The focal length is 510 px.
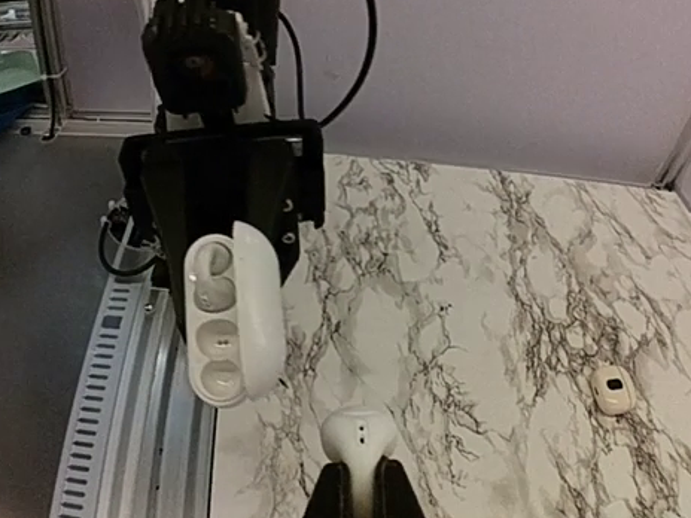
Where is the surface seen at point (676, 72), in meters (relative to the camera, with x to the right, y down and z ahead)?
(0.530, -0.291, 0.662)

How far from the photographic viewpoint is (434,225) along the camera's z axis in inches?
23.97

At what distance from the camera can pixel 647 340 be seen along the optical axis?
525 mm

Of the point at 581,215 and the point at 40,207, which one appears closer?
the point at 40,207

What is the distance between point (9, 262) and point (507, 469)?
0.538 metres

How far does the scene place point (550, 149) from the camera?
2.514 ft

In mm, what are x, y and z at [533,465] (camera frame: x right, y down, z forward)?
(166, 186, 413)

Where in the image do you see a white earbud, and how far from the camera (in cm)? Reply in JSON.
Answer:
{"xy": [358, 436], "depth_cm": 9.4}

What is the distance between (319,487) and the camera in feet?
0.275

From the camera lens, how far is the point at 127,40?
23.73 inches

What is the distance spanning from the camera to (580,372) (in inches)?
19.17

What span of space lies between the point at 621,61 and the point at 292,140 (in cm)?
64.5

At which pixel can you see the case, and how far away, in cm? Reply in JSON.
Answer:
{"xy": [225, 317], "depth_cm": 18.3}

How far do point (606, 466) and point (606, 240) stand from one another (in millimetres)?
332

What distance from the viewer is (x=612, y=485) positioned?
0.402 m

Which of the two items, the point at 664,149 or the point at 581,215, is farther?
the point at 664,149

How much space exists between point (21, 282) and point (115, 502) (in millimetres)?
258

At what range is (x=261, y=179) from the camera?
0.714 feet

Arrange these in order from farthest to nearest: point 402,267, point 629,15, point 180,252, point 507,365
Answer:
point 629,15
point 402,267
point 507,365
point 180,252
